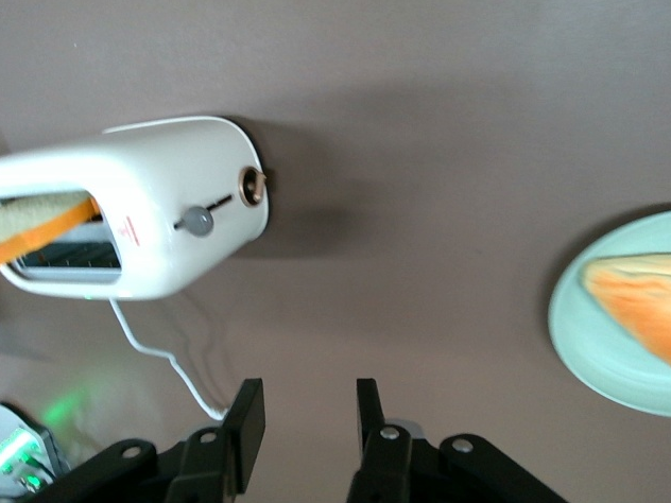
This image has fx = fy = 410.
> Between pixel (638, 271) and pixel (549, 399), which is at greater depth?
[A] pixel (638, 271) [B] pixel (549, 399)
B
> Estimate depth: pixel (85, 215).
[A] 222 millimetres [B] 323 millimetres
B
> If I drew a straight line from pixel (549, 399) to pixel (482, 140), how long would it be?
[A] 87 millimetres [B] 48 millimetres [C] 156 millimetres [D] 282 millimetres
D
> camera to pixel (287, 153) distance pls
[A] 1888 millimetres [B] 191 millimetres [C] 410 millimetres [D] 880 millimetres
C
